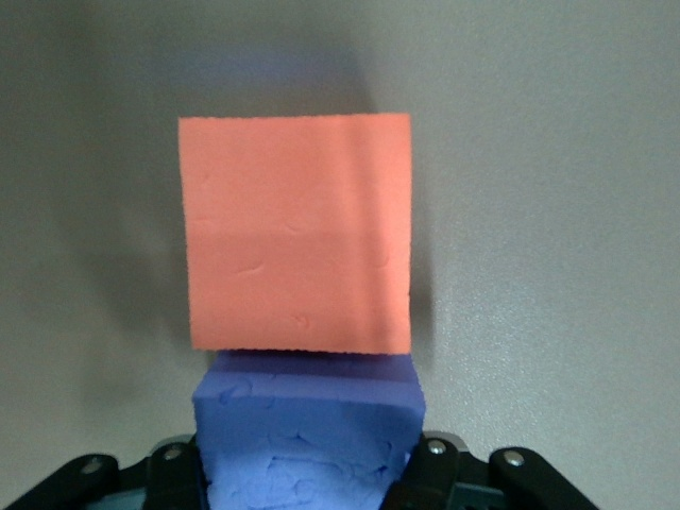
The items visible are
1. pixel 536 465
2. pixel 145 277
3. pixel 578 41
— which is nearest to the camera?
pixel 536 465

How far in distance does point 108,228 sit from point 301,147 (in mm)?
112

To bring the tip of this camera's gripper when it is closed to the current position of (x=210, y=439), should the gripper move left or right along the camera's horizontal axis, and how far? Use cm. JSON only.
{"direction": "left", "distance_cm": 2.4}

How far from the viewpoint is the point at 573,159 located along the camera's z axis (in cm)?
15.6

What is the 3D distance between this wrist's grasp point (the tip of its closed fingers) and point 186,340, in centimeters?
6.2

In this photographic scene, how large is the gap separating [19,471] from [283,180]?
0.200m

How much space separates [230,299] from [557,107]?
0.137 m

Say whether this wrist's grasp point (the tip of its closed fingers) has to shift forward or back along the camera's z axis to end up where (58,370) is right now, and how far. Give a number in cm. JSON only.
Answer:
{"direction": "forward", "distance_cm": 1.9}

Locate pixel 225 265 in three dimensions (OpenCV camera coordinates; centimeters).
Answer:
(-3.1, 0.2, 11.0)

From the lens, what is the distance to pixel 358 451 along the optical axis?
0.350 ft

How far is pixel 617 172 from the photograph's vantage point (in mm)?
155

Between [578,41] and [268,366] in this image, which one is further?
[578,41]

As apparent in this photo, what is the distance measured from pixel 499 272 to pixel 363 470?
3.70 inches

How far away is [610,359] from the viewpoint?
0.165 metres

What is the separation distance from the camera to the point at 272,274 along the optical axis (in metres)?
0.109

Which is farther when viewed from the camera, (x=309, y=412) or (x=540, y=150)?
(x=540, y=150)

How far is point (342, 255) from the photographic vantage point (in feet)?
0.352

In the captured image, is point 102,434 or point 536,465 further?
point 102,434

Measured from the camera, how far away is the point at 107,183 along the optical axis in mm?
169

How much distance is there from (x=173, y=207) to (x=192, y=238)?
2.64 inches

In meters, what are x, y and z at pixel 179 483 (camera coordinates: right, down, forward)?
(-0.038, 0.053, 0.095)

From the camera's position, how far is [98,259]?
6.86 inches

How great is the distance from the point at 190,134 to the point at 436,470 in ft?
0.349

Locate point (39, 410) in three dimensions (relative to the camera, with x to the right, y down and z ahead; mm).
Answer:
(-139, 71, 187)

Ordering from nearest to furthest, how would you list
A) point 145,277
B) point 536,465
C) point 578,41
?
point 536,465 → point 578,41 → point 145,277

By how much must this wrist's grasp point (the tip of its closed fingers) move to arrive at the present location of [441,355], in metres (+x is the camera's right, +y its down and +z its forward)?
(0.052, -0.019, 0.006)

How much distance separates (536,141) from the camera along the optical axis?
0.156 metres
